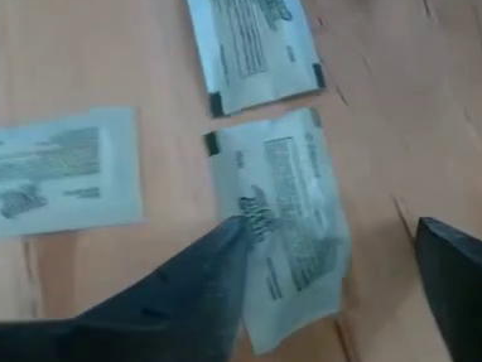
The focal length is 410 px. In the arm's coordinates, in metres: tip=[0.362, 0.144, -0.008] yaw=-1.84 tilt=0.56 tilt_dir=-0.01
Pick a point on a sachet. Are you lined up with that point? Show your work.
Sachet: pixel (254, 206)
Where the gripper would land: (336, 232)
Offset right in the image ≈ -0.023 m
Offset up in the image ≈ 0.007 m
Image right, in the arm's axes = (cos(yaw), sin(yaw)) = (cos(-1.84), sin(-1.84)) = (-0.266, -0.964)
Image up, in the arm's axes = (-sin(yaw), cos(yaw)) = (0.964, -0.266)
Move = offset right * image right + offset up * image up = -0.023 * (-0.266, -0.964) + 0.007 * (0.964, -0.266) = (0.013, 0.020) m
New position = tip + move = (0.362, 0.144) + (0.013, 0.020) = (0.375, 0.164) m
Length of the move = sqrt(0.013^2 + 0.020^2) = 0.024 m
Lined up (within 0.02 m)? 0.024 >= 0.02, so no
